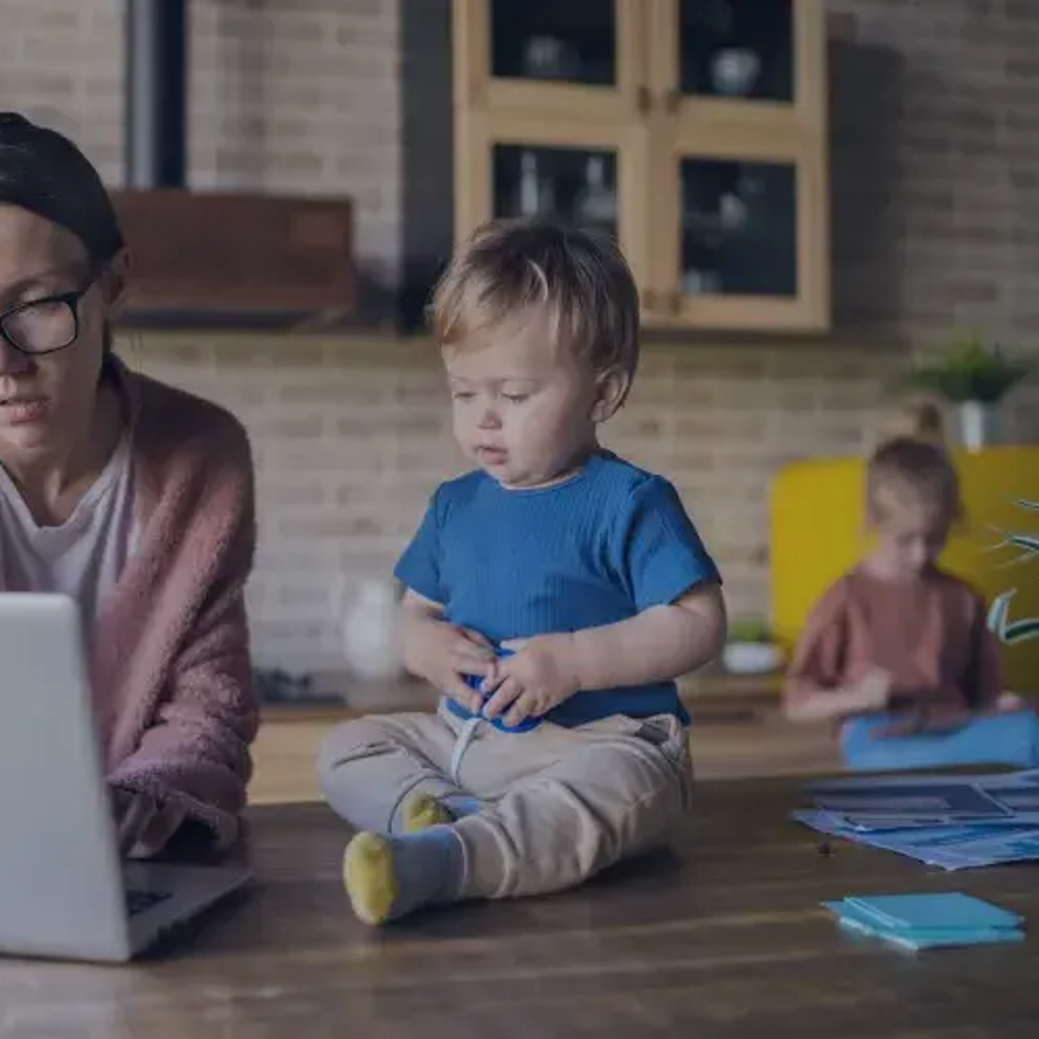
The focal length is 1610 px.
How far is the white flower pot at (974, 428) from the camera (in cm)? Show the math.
Edge pixels: (975, 399), (975, 450)
True span ~ 11.8 cm
Apparent span = 450 - 399 = 51 px
Distance = focal length * true span / apparent span = 1610 * 11.8 / 51 = 372.5 cm
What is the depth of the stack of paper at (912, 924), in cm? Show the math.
Edge pixels: (841, 924), (1021, 918)
True span ~ 10.8 cm
Apparent span = sqrt((1021 - 841)**2 + (924 - 918)**2) = 180 px
Distance = focal length * true span / apparent span = 1610 * 10.8 / 180 = 96.6 cm
